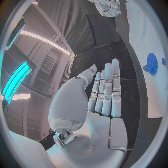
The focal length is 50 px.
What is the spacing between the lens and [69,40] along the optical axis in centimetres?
115.2

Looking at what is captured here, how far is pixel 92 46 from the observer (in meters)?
1.155

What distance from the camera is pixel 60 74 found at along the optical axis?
1.783 metres

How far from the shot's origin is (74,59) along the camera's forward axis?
1.482 meters

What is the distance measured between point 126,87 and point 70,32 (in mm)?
1603

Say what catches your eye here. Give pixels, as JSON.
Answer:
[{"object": "gear", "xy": [152, 63]}]

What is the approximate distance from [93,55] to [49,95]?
1.842 m

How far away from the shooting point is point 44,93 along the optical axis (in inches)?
53.66

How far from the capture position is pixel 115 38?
0.786 meters

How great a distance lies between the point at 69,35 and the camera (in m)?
1.037

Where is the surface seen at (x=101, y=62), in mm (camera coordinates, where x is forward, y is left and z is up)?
(897, -333, 359)

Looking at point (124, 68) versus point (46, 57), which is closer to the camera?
point (124, 68)

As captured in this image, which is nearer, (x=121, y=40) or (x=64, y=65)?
(x=121, y=40)

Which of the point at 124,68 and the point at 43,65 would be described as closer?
the point at 124,68

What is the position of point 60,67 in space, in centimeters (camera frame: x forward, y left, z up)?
(187.7, 110.1, 59.0)

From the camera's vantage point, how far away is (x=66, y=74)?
4.708 feet

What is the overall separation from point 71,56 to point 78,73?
3.187ft

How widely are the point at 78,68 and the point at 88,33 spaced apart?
2.544 ft
